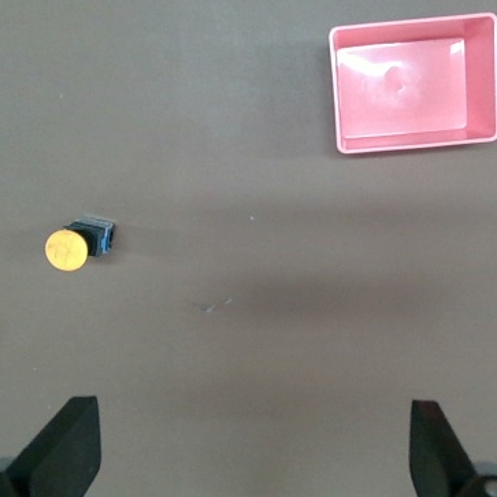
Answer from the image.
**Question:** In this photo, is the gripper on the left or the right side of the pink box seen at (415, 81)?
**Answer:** Left

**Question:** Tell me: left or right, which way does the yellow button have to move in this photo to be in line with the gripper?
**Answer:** Right

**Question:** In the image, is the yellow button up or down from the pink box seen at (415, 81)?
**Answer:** Down

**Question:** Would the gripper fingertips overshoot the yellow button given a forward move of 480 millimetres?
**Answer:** Yes

